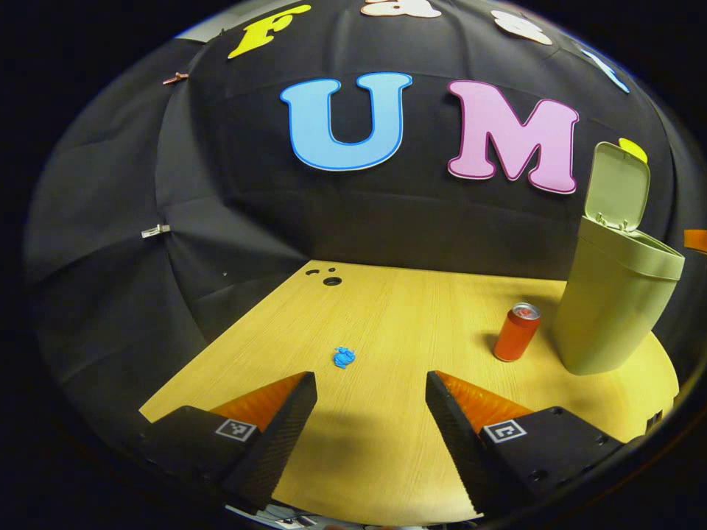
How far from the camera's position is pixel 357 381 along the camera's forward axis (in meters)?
0.334

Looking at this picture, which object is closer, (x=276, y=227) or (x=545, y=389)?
(x=545, y=389)

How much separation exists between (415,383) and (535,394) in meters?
0.213

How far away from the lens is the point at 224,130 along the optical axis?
55.9 centimetres

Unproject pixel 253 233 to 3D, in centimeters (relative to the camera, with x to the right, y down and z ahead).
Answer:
(-33.2, -11.9, 73.0)

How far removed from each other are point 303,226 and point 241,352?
451 millimetres

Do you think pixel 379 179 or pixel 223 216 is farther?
pixel 223 216

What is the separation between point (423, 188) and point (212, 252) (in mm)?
685

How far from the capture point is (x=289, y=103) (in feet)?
1.609

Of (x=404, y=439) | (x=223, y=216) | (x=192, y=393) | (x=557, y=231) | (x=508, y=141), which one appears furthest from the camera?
(x=223, y=216)

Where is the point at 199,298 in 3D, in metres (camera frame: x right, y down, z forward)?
(-0.526, 0.123, 0.675)

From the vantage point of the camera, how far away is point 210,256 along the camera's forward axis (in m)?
0.693

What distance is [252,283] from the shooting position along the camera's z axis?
0.785 meters

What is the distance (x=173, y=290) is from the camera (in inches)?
23.76

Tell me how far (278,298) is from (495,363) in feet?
1.722

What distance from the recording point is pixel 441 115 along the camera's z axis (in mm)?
429

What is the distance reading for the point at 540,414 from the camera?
0.057 m

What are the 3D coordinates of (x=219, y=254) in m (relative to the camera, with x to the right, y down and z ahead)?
(-0.455, -0.044, 0.705)

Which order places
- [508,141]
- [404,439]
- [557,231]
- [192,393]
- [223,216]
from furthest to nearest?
[223,216]
[557,231]
[508,141]
[192,393]
[404,439]

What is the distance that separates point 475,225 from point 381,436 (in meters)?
0.570

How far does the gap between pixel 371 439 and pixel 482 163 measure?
0.653 m

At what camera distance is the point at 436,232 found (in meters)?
0.599

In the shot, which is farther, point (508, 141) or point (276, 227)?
point (276, 227)
